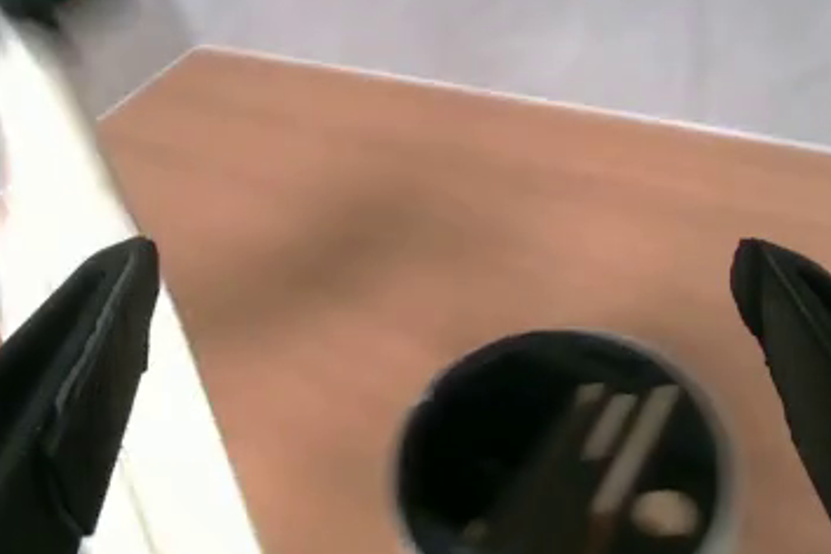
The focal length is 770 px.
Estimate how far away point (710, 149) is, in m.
0.772
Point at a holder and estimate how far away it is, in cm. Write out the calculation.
Position in the image: (559, 480)
Endpoints: (397, 508), (735, 508)
Size in the image = 735 − 397 = 338 px
Physical size ≈ 14.1 cm
Distance = focal length × physical size / size in the image = 770 × 14.1 / 338 = 32.1 cm
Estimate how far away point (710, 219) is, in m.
0.704
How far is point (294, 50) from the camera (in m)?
1.087
